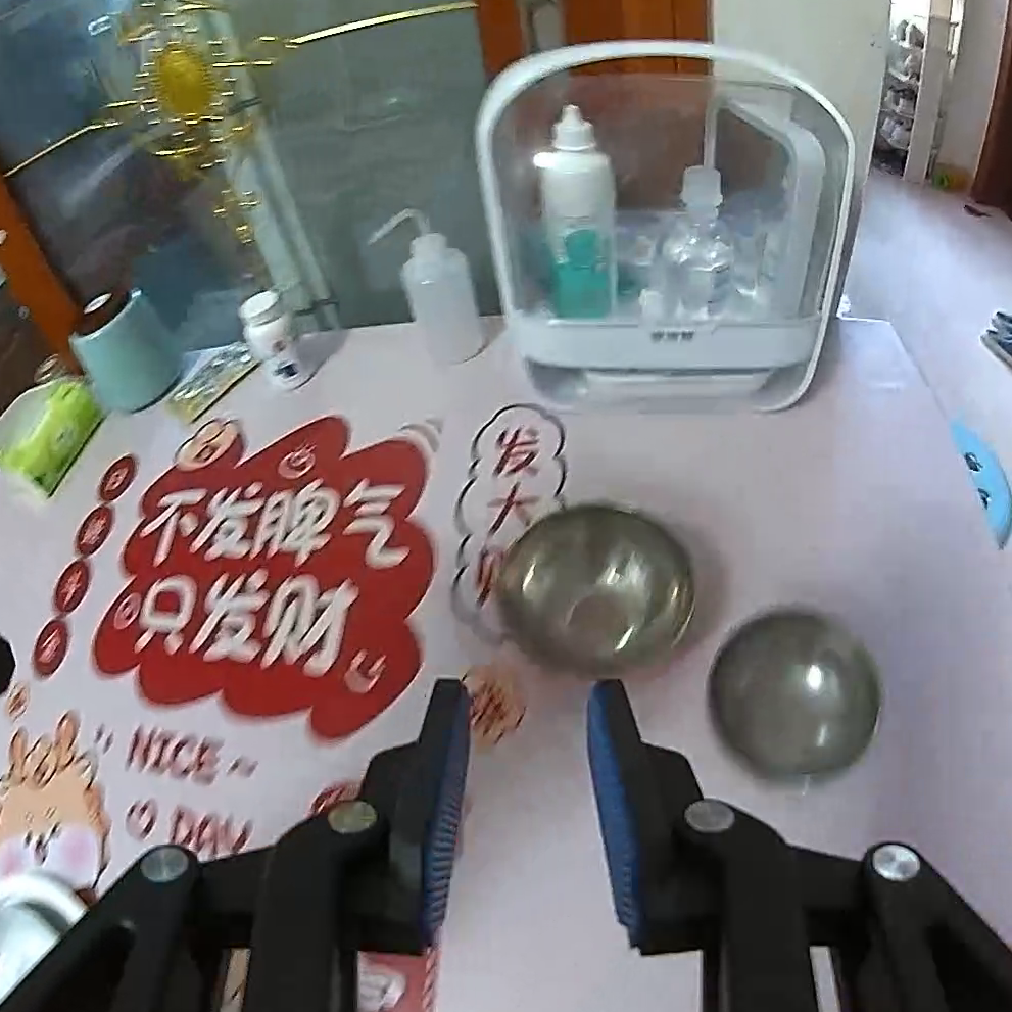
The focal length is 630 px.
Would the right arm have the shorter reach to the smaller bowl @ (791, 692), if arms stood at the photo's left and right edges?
Yes.
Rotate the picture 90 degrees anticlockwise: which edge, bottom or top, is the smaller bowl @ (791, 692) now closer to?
Top.
